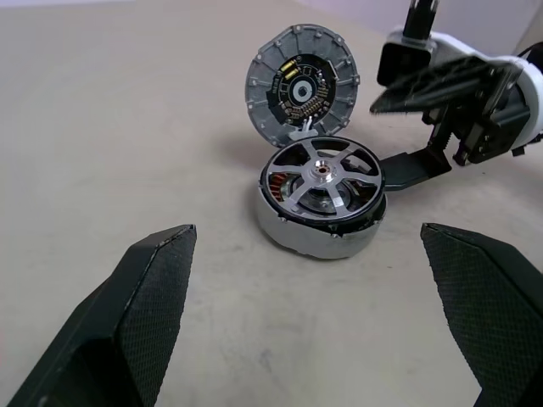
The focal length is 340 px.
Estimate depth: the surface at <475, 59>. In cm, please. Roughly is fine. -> about 21 centimetres
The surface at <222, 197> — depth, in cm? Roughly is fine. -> about 26 centimetres
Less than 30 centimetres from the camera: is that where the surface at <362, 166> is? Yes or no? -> yes
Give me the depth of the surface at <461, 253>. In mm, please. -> about 83 millimetres
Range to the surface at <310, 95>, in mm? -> about 256 millimetres
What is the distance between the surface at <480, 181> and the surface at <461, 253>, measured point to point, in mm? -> about 285 millimetres
